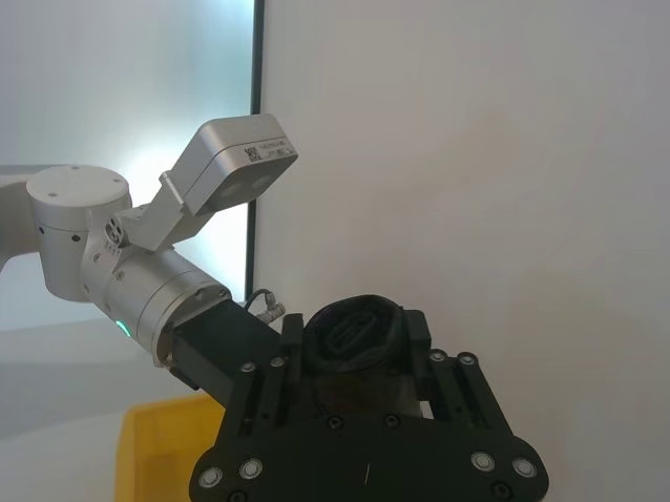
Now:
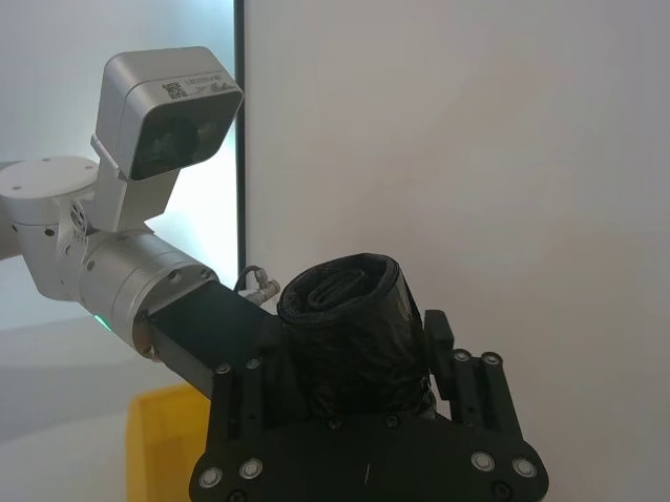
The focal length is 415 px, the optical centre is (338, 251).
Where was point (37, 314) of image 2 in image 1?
[43, 314]
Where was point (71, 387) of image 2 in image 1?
[70, 391]
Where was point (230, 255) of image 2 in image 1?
[238, 269]
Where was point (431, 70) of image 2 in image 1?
[452, 91]
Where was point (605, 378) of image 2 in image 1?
[626, 429]
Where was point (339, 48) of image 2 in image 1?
[360, 65]
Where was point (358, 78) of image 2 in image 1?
[377, 95]
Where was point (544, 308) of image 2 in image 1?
[561, 347]
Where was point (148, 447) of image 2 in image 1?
[139, 463]
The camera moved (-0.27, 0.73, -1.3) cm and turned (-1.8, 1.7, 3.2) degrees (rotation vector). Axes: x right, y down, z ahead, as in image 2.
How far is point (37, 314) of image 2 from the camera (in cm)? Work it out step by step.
In image 1: (43, 314)
Lens distortion: small
Without the rotation = (43, 314) rotated by (1.8, -1.7, -3.2) degrees = (29, 319)
Shift in x = 29 − 37 = -8 px, too small to triangulate
Depth ≈ 71.1 cm
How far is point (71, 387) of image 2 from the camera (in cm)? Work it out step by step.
In image 1: (70, 391)
Lens distortion: small
Without the rotation = (70, 391) rotated by (1.8, -1.7, -3.2) degrees = (63, 394)
Shift in x = 63 − 71 = -8 px, too small to triangulate
Depth ≈ 58.0 cm
